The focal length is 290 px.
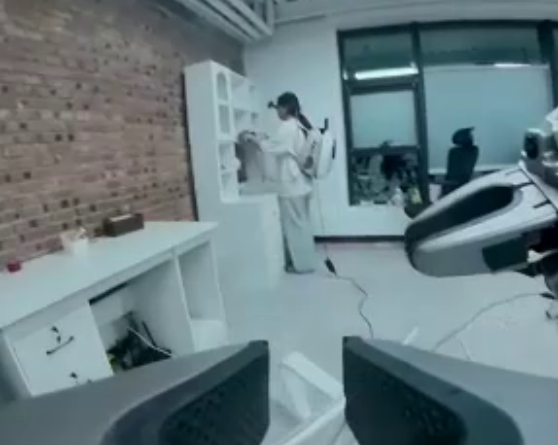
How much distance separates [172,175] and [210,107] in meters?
0.604

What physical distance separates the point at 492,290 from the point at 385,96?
7.700ft

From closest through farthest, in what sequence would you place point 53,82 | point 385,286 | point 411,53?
1. point 53,82
2. point 385,286
3. point 411,53

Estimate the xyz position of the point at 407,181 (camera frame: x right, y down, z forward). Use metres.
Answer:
(1.478, -0.462, 3.169)

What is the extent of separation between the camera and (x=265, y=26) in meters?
2.654

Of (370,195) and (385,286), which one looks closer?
(385,286)

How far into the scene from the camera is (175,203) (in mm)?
2228

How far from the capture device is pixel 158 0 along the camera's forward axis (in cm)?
182.6

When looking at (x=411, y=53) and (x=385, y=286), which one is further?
(x=411, y=53)

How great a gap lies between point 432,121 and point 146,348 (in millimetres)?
3395

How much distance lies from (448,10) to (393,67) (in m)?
0.876

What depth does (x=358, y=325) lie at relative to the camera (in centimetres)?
174.4

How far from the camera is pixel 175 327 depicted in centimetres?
154.0

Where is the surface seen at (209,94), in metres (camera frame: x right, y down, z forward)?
(-0.551, -0.986, 2.122)

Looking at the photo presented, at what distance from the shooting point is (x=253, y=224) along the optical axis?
7.355 ft

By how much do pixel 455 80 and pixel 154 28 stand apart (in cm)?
305.8

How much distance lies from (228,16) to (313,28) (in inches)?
41.52

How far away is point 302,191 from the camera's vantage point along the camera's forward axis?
2.400m

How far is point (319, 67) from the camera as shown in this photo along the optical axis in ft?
9.696

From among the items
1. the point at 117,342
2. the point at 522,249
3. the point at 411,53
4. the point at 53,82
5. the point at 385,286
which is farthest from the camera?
the point at 411,53

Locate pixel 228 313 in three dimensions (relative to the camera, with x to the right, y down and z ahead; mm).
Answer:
(-359, 649, 2040)

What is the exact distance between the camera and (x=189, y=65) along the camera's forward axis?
2264 mm

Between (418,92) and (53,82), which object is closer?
(53,82)
